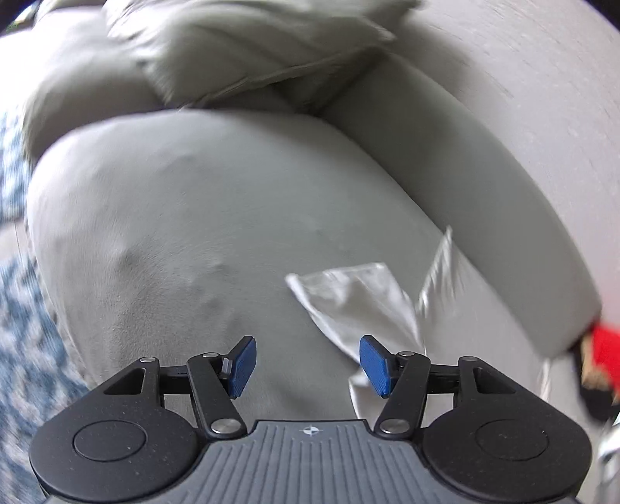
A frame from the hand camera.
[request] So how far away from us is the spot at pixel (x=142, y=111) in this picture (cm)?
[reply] 31.1
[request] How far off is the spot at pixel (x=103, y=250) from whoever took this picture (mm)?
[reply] 155
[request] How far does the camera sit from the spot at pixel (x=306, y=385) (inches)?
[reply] 7.0
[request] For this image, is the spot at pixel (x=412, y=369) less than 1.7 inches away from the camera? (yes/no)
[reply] no
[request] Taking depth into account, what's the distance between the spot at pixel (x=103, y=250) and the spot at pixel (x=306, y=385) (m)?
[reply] 0.164
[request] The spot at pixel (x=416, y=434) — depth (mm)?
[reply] 59
